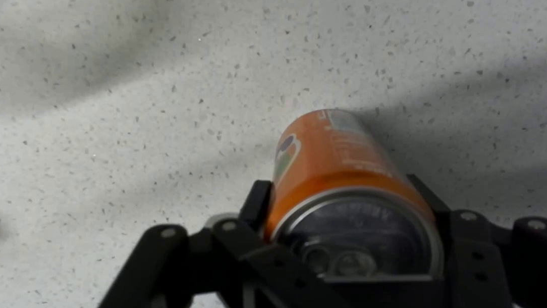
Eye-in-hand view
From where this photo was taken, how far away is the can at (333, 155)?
Roughly 0.14 meters
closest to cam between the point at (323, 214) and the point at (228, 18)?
The point at (323, 214)
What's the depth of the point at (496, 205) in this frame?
Roughly 0.22 meters
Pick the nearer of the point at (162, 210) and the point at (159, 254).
The point at (159, 254)
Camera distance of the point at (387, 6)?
Roughly 0.19 meters
